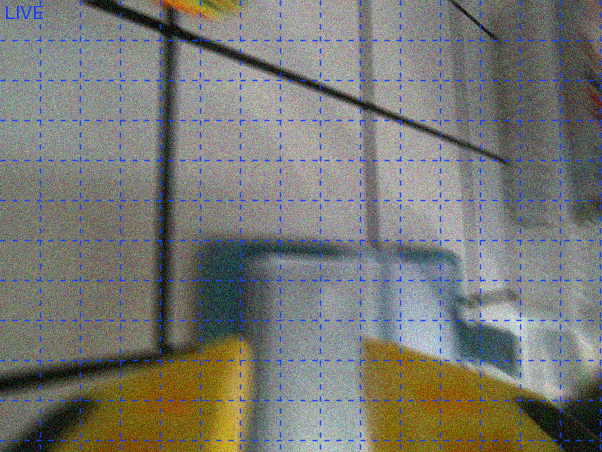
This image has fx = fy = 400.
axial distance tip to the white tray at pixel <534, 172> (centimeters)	19.4
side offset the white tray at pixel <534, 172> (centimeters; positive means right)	+16.5
